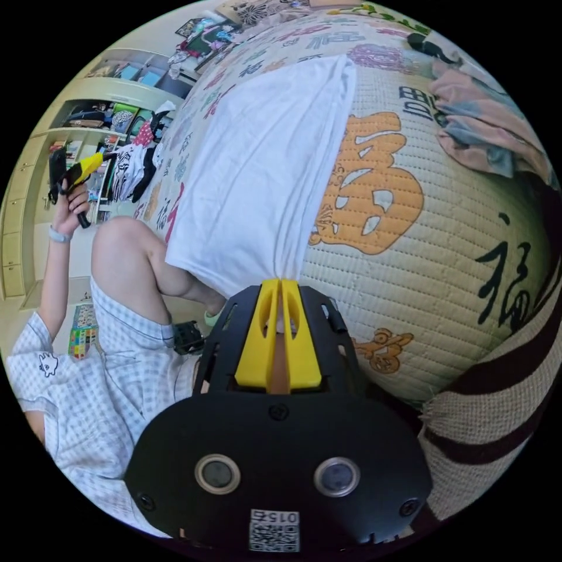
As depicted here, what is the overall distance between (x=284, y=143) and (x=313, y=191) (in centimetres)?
7.7

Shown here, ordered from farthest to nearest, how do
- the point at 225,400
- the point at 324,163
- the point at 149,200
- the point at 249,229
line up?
the point at 149,200 > the point at 249,229 > the point at 324,163 > the point at 225,400

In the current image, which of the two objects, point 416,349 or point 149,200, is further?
point 149,200

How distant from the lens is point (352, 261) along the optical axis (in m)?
0.13

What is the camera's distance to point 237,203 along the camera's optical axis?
0.18m

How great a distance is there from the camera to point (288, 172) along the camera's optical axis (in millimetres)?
148

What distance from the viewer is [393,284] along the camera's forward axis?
0.11 metres

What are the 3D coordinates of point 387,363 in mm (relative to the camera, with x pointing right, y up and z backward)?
(96, -70, -117)

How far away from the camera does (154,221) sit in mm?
413

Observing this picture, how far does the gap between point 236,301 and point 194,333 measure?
1176 millimetres

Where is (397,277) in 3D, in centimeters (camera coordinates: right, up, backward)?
(9.2, 0.5, -10.8)

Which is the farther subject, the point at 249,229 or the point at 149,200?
the point at 149,200

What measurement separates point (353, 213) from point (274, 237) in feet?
0.26

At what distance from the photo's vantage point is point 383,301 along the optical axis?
0.378 feet

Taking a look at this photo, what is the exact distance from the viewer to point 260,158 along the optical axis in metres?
0.16

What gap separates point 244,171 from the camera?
0.17 metres

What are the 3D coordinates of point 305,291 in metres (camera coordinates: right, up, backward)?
(0.017, -0.005, -0.105)

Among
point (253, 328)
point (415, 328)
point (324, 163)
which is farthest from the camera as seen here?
point (324, 163)

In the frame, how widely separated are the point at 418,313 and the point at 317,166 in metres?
0.16

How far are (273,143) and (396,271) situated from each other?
0.19 m

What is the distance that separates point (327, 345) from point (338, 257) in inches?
3.31

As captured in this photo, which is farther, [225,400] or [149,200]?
[149,200]

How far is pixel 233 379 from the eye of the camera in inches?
2.37
